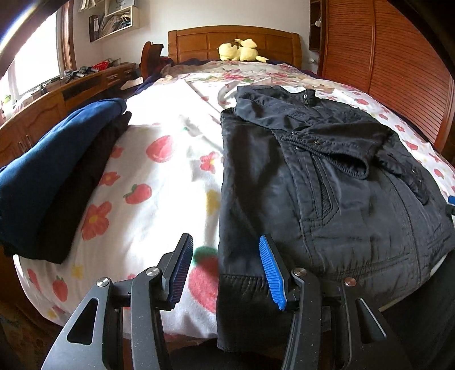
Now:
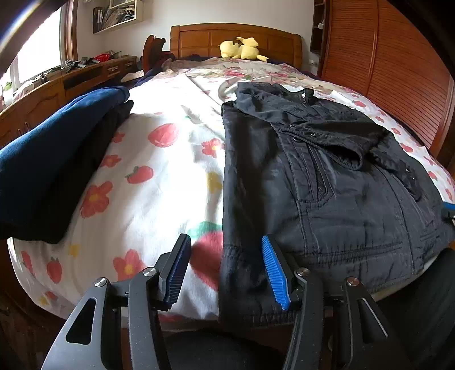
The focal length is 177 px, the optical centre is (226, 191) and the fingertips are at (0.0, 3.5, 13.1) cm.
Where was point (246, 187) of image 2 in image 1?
[243, 208]
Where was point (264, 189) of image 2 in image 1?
[264, 208]
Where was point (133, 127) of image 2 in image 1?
[131, 140]
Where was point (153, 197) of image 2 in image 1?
[151, 219]
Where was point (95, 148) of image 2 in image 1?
[93, 165]
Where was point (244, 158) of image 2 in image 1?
[244, 172]
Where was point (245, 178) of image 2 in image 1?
[243, 196]
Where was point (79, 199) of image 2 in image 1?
[79, 220]
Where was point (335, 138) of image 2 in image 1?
[340, 144]
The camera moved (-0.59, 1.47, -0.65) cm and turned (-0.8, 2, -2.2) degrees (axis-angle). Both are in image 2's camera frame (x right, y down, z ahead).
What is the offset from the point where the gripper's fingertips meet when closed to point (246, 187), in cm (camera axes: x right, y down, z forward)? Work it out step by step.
Match in image 1: (243, 208)
Lens distortion: small
Without the rotation = (243, 208) rotated by (0.8, -2, 2.2) degrees = (236, 206)
Shift in y = 206 − 187 = 19 px
Pixels from centre = 206 − 191 = 15 px
Depth = (focal length × move down − pixels from centre × move ahead) ÷ shift = (177 × 1.47 − 15 × (-0.65)) ÷ 19 = (260.19 − (-9.75)) ÷ 19 = 269.94 ÷ 19 = 14.2 cm
Right of the camera = (x − centre x) × depth ÷ focal length = (246 − 226) × 14.2 ÷ 177 = 1.6 cm
Down from the camera = (y − centre y) × depth ÷ focal length = (187 − 191) × 14.2 ÷ 177 = -0.3 cm
From the fingertips = (right, down, depth) − fingertips = (1.6, -0.3, 14.2) − (0.0, 3.5, 13.1) = (1.6, -3.8, 1.1) cm
Between the fingers? no
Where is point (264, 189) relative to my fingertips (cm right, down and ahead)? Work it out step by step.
Match in image 1: (264, 208)
Lens distortion: small
Without the rotation = (264, 208) rotated by (0.8, -2, 2.2) degrees = (257, 207)
Shift in y = 207 − 189 = 18 px
Pixels from centre = 207 − 191 = 16 px
Depth = (focal length × move down − pixels from centre × move ahead) ÷ shift = (177 × 1.47 − 16 × (-0.65)) ÷ 18 = (260.19 − (-10.4)) ÷ 18 = 270.59 ÷ 18 = 15.0 cm
Right of the camera = (x − centre x) × depth ÷ focal length = (264 − 226) × 15.0 ÷ 177 = 3.2 cm
Down from the camera = (y − centre y) × depth ÷ focal length = (189 − 191) × 15.0 ÷ 177 = -0.2 cm
From the fingertips = (right, down, depth) − fingertips = (3.2, -0.2, 15.0) − (0.0, 3.5, 13.1) = (3.2, -3.7, 1.9) cm
Between the fingers? no
